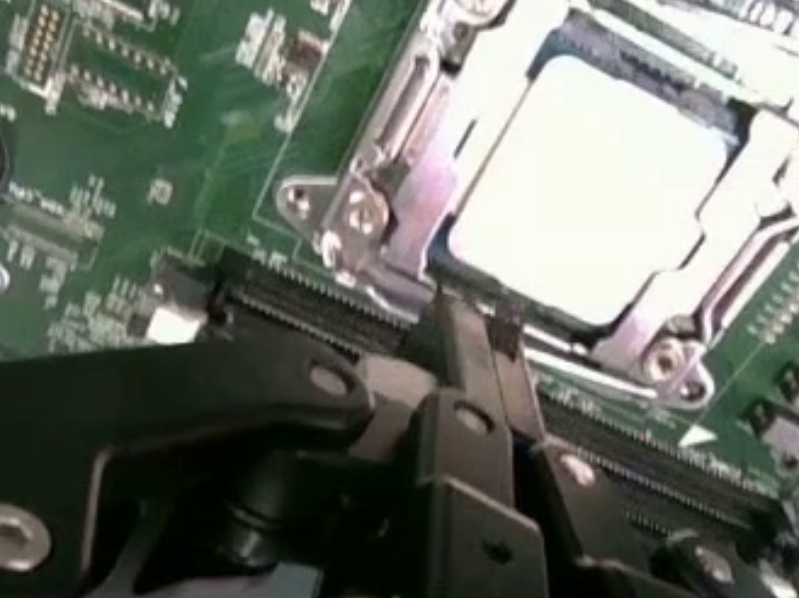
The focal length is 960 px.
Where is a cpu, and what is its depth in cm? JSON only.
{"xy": [593, 193], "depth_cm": 17.9}
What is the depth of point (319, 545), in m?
0.11
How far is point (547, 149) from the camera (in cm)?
17.5
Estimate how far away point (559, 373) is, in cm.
21.0
